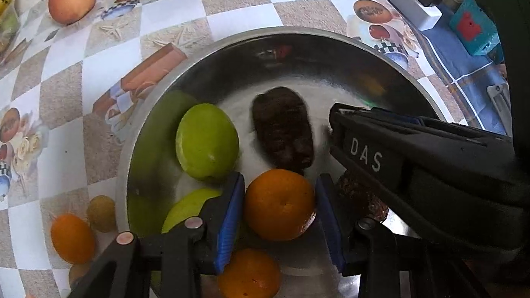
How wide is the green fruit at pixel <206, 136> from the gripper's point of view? 0.037m.
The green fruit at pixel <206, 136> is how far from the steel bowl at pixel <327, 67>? 0.111m.
